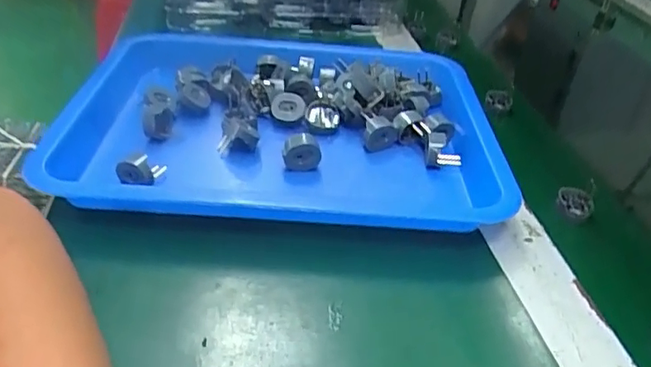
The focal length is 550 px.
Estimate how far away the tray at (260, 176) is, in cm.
45.5
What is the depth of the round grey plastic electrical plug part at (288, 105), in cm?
47.1
